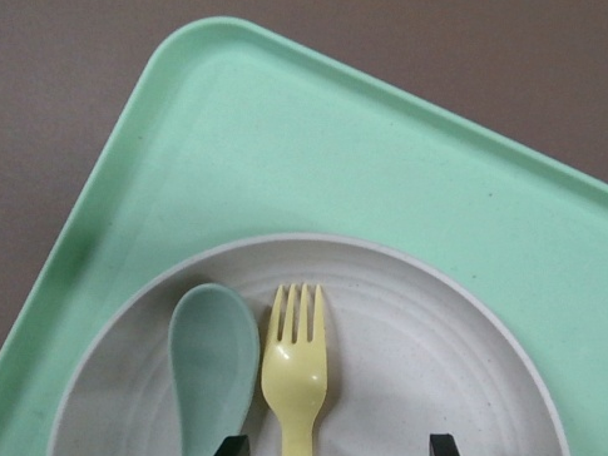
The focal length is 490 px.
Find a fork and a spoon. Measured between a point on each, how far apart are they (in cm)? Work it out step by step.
Fork: at (295, 357), depth ≈ 19.8 cm
Spoon: at (213, 338), depth ≈ 19.8 cm
Difference in the image plane ≈ 3.4 cm
Depth difference = 19.8 − 19.8 = 0.0 cm
Total distance = √(difference in the image plane² + depth difference²) = √(3.4² + 0.0²) = 3.4 cm
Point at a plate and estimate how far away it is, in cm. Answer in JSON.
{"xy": [425, 363], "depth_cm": 20.0}
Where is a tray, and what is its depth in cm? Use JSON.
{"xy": [247, 135], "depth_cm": 22.1}
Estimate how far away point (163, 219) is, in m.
0.221
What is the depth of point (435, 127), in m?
0.213
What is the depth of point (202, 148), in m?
0.223
